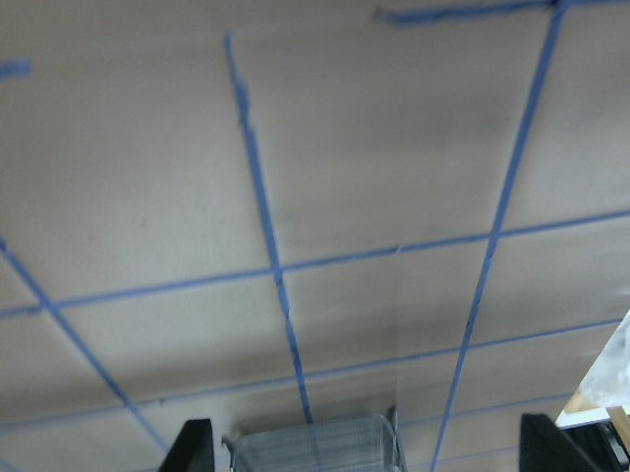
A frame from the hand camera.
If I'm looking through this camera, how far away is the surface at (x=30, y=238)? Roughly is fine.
0.42 m.

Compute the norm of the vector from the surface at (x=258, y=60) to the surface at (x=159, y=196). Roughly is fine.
0.14 m.

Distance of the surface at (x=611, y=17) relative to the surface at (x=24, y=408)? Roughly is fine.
0.69 m.

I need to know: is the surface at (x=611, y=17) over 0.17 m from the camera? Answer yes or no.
Yes.

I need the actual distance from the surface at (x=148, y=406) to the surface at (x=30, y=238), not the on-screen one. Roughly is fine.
0.29 m.

